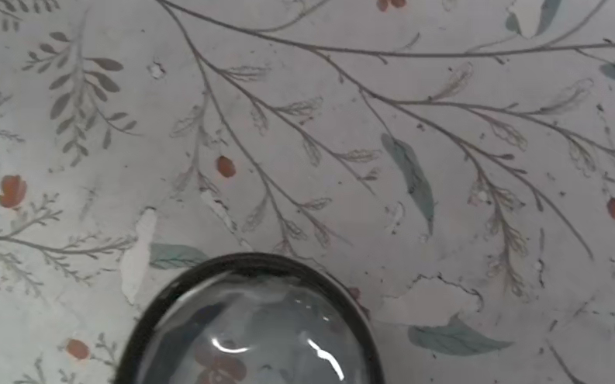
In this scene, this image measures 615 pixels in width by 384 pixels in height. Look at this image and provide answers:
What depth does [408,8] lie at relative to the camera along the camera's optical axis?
186 millimetres

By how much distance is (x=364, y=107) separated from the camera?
0.180 metres

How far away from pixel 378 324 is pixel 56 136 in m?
0.132

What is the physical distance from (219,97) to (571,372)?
0.144 metres

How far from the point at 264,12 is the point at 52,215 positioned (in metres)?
0.101

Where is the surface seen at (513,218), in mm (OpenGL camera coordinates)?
(66, -8, -164)

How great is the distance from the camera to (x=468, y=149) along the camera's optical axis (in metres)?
0.171

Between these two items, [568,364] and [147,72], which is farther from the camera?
[147,72]

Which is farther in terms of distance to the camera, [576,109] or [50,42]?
[50,42]

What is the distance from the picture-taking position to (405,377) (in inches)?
6.20

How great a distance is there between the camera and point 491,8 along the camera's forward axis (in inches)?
7.13

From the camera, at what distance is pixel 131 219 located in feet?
0.607

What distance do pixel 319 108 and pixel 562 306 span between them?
10.0 centimetres

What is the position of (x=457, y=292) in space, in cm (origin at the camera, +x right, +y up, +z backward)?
(4.8, -3.0, -16.1)

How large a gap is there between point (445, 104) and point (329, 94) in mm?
39

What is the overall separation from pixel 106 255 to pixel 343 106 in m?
0.095

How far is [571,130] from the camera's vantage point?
0.547 feet

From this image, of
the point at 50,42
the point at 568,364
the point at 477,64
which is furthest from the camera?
the point at 50,42

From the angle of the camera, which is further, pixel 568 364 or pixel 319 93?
pixel 319 93

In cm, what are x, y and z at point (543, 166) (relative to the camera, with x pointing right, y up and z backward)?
(7.6, 0.7, -16.6)

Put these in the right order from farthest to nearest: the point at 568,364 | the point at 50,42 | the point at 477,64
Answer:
the point at 50,42, the point at 477,64, the point at 568,364

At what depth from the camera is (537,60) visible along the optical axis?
17.4 cm

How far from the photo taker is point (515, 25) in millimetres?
178
